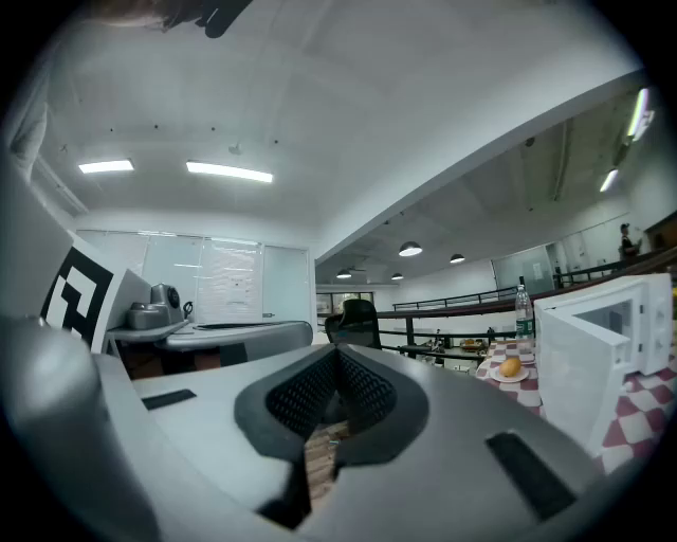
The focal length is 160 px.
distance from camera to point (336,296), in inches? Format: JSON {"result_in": 255.5}
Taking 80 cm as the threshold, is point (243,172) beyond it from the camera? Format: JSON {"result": true}
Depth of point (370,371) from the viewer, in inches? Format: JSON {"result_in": 2.9}
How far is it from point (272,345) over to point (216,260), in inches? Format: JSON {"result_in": 123.4}
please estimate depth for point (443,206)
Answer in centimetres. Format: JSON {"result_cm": 325.4}
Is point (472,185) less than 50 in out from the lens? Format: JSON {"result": false}
